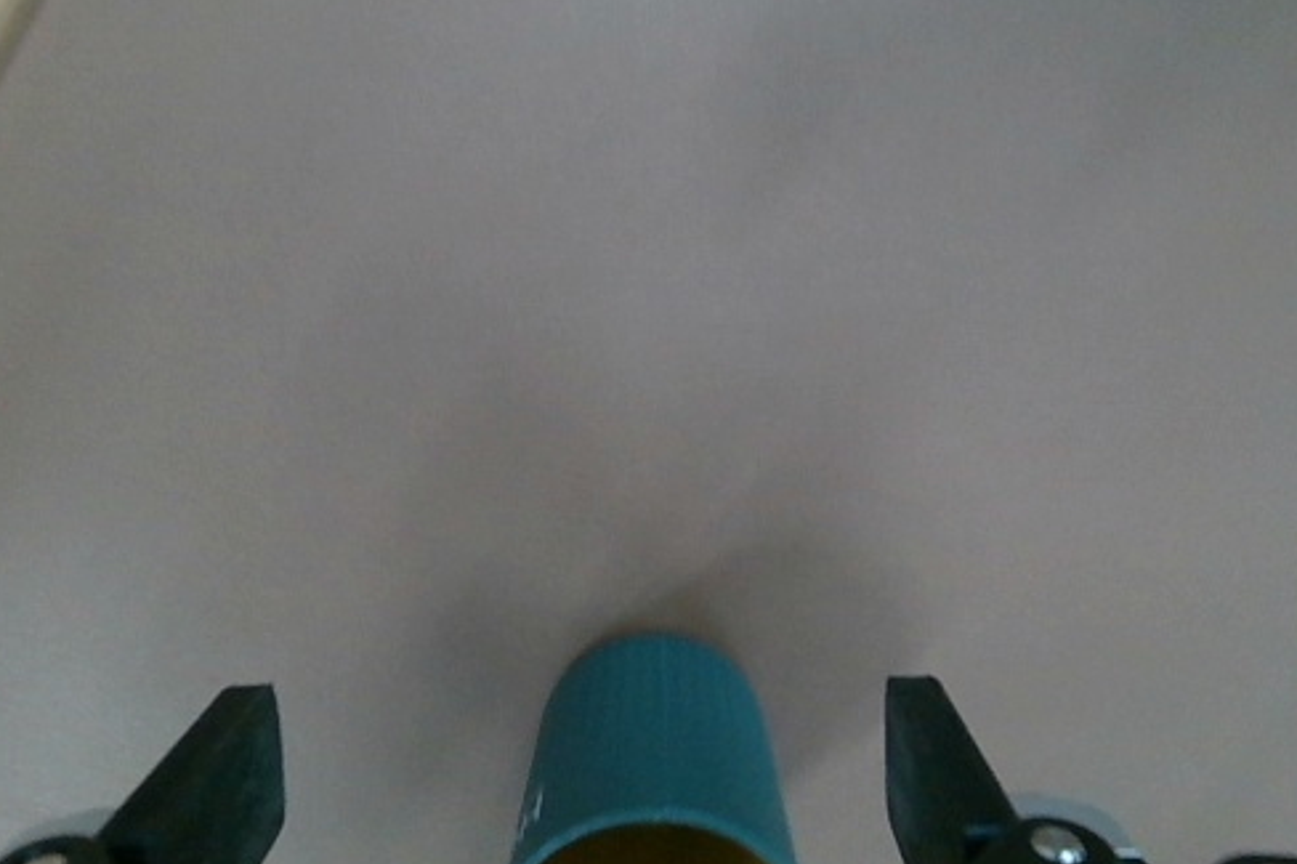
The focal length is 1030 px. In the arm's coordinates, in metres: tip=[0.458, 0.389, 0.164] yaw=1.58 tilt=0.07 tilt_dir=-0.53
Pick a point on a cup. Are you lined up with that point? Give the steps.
Cup: at (652, 806)
Going straight down, the gripper lands at: (631, 418)
Error right in the picture: about 0.008 m
Error up in the picture: about -0.068 m
Picture right, in the arm's axes = (cos(yaw), sin(yaw)) = (cos(1.58), sin(1.58)) = (-0.009, 1.000)
Picture up, in the arm's axes = (-sin(yaw), cos(yaw)) = (-1.000, -0.009)
Move = error right * picture right + error up * picture up = 0.008 * (-0.009, 1.000) + (-0.068) * (-1.000, -0.009) = (0.068, 0.009) m
Target = tip + move = (0.458, 0.389) + (0.068, 0.009) = (0.526, 0.398) m
Length of the move = sqrt(0.068^2 + 0.009^2) = 0.069 m
Lined up (within 0.02 m)? 0.069 >= 0.02, so no
